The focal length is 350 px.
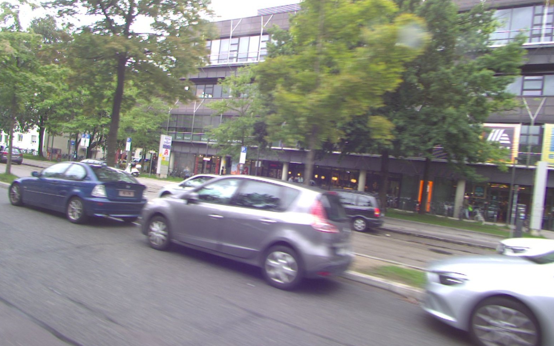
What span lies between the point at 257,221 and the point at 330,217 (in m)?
1.16

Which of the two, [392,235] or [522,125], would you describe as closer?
[392,235]

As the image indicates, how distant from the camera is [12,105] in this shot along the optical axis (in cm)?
1503

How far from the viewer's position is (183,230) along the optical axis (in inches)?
247

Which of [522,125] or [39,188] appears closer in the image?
[39,188]

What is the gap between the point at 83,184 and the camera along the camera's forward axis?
7909 millimetres

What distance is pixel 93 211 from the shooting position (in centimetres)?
767

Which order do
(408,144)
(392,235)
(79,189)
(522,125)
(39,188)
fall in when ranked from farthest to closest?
(522,125) → (408,144) → (392,235) → (39,188) → (79,189)

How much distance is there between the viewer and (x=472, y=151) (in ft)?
55.9

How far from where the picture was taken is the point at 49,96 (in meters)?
15.6

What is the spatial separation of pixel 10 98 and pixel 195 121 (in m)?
26.1

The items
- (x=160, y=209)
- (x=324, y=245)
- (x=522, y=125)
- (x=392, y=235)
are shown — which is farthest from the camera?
(x=522, y=125)

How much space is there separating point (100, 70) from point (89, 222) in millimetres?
5626

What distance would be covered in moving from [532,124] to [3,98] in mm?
32368

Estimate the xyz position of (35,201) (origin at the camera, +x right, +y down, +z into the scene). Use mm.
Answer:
(-6201, 700, 8651)

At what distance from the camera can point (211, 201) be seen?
667cm

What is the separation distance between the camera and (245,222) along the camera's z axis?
5.62 meters

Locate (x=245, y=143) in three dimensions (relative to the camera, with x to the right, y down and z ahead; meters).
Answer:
(-2.64, -2.29, 28.65)

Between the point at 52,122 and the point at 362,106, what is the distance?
132ft

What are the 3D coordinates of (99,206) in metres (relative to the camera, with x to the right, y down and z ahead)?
(-4.00, 0.73, 7.66)

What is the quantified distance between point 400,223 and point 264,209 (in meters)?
14.6

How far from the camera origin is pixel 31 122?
125ft

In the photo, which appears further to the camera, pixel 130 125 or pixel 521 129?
pixel 130 125
